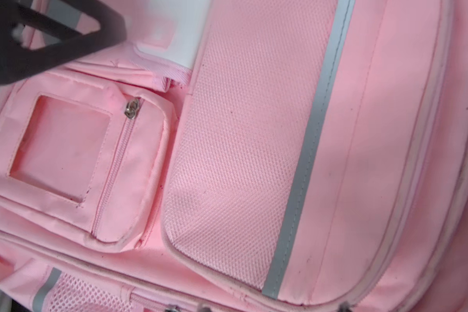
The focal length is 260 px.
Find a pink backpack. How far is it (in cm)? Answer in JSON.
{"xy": [386, 145], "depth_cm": 13.9}
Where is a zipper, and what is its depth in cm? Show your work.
Pixel: (134, 104)
Endpoints: (92, 230), (135, 98)
Size in the image = sqrt((135 - 92)**2 + (230 - 98)**2) = 139 px
True size ~ 9.8 cm
Distance from the camera = focal length * true size / size in the image = 260 * 9.8 / 139 = 18.3 cm
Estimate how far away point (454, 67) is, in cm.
13.6
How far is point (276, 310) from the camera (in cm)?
15.2
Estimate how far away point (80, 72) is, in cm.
21.8
